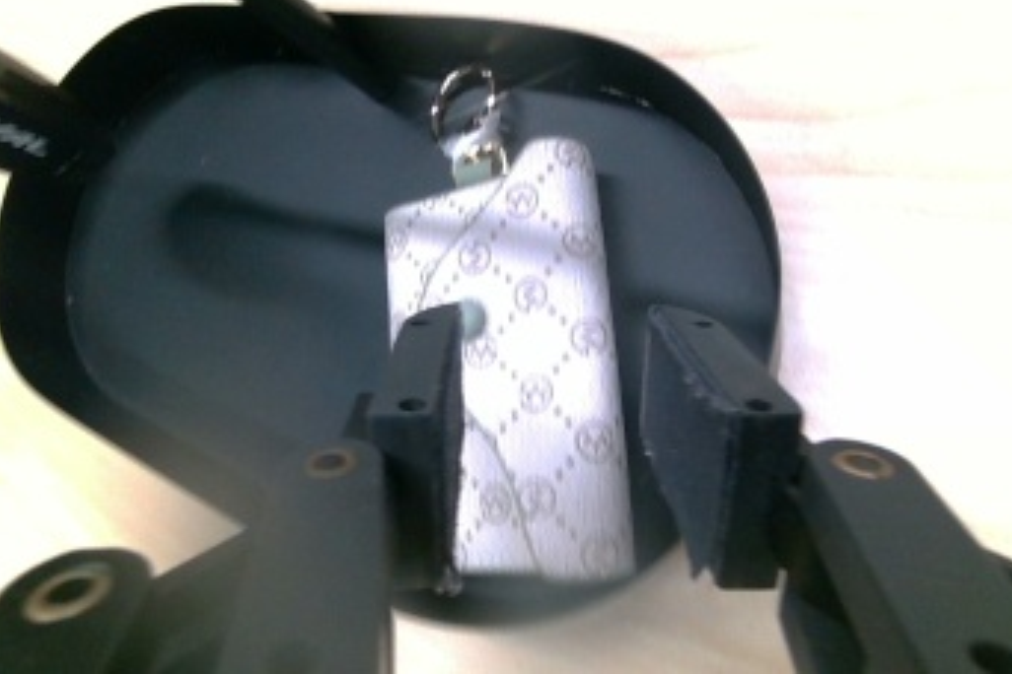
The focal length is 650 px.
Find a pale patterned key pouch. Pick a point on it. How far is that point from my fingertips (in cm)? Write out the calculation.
Where the fingertips would meet: pixel (550, 356), depth ≈ 11.2 cm
Pale patterned key pouch: pixel (534, 332), depth ≈ 16.4 cm
Forward = object depth - fingertip depth = 16.4 - 11.2 = 5.2 cm
Right of the fingertips ≈ 0.0 cm
Down from the fingertips ≈ -0.3 cm
Total distance = √(forward² + right² + down²) = √(5.2² + 0.0² + (-0.3)²) = 5.2 cm
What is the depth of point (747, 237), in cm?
16.3
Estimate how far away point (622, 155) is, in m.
0.181
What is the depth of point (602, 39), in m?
0.162
